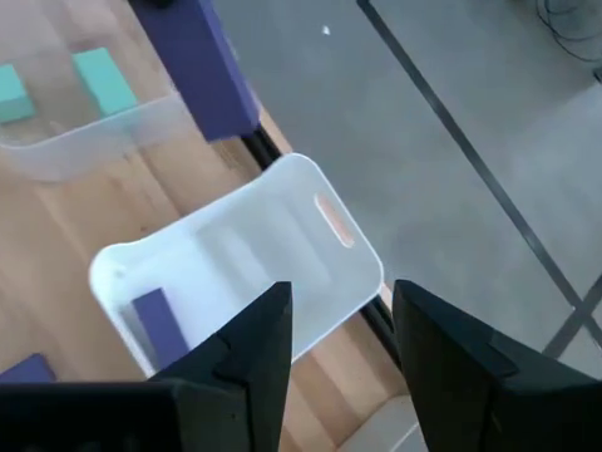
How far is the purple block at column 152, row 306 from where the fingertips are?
26.0 centimetres

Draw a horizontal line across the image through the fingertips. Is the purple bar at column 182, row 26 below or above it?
Above

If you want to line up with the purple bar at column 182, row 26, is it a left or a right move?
Left

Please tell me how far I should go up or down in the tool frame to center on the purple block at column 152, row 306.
Down by 11.9 centimetres

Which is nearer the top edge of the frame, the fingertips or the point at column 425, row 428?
The fingertips

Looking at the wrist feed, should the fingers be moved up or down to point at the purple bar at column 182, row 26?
Up

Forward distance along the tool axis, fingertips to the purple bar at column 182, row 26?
8.0 centimetres

